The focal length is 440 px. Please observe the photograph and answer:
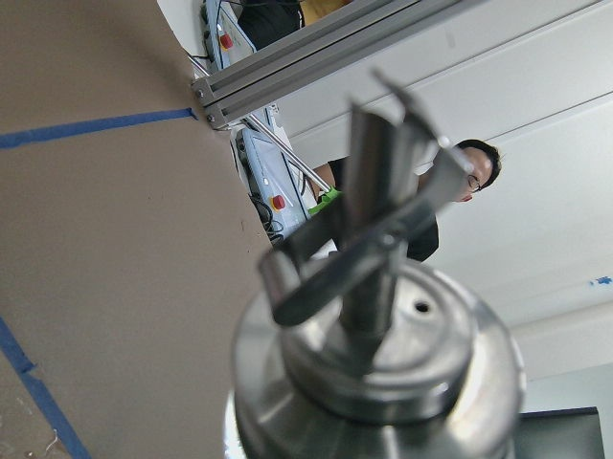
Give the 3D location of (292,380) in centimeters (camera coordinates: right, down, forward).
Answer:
(-0.5, 5.0, 14.6)

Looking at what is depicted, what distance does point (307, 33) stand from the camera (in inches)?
20.89

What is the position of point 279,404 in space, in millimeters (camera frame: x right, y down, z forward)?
(-9, 57, 143)

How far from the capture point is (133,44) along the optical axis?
51.0cm

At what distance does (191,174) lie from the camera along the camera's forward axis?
0.51 meters

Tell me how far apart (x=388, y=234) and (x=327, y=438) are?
65mm

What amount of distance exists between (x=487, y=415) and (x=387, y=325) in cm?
4.0

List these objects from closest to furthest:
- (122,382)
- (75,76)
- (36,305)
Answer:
1. (36,305)
2. (122,382)
3. (75,76)

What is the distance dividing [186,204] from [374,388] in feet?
1.26

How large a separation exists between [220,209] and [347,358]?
1.383 ft

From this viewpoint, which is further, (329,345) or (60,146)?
(60,146)

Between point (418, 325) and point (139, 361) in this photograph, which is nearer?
point (418, 325)

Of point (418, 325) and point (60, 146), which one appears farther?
point (60, 146)

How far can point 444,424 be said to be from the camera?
13.5 centimetres

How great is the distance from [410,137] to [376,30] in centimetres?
44.2

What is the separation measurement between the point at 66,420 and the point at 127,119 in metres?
0.29

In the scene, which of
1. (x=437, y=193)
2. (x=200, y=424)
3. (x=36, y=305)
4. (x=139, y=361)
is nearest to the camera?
(x=437, y=193)

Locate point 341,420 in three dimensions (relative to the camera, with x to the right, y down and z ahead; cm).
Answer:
(1.1, 6.0, 13.8)

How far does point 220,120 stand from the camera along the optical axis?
0.58m

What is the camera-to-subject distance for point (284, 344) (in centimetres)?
15.1

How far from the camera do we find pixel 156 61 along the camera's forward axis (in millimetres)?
542

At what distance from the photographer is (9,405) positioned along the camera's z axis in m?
0.24

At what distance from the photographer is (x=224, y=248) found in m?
0.52
